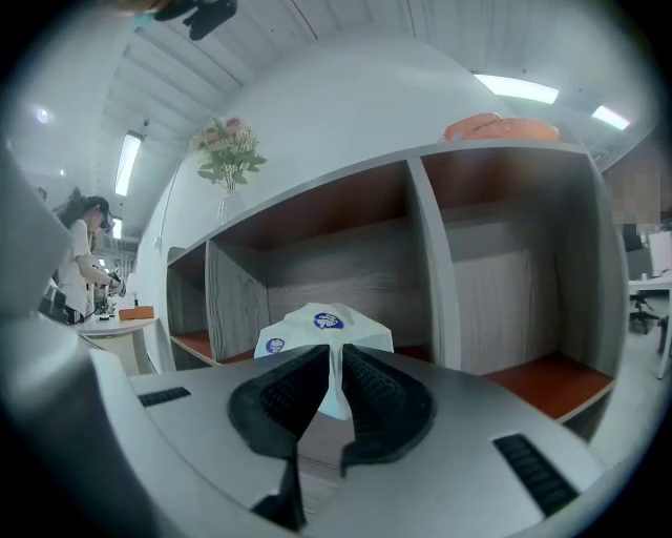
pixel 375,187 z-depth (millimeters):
154
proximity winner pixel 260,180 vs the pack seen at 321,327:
pack seen at 321,327
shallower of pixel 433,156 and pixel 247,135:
pixel 433,156
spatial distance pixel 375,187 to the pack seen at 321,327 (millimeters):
147
